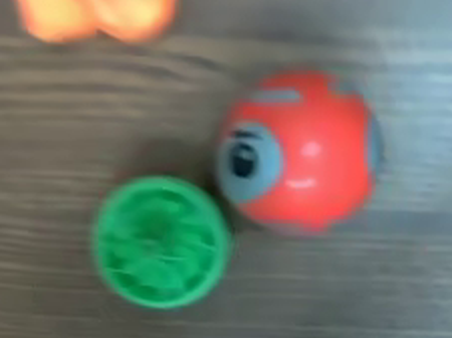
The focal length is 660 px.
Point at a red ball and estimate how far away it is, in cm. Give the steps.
Pixel: (300, 151)
Edges: (287, 229), (313, 70)
Span in the image = sqrt((313 - 287)^2 + (229 - 70)^2) = 161 px
Real span: about 5.5 cm
Distance from the camera = focal length * real span / span in the image = 660 * 5.5 / 161 = 22.5 cm
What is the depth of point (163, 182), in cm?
24.8
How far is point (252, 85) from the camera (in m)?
0.263
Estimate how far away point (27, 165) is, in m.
0.273
